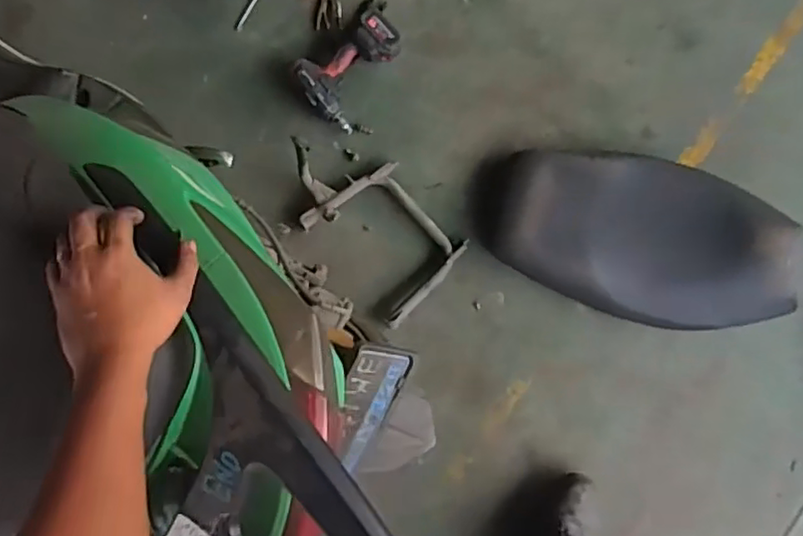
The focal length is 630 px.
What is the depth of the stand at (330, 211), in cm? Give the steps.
Edge pixels: (292, 136), (432, 291)
Physical span ~ 43.6 cm
Span in pixels = sqrt((432 - 292)**2 + (291 - 136)**2) = 209 px
Distance from the camera = focal length * physical span / span in pixels = 630 * 43.6 / 209 = 131.4 cm
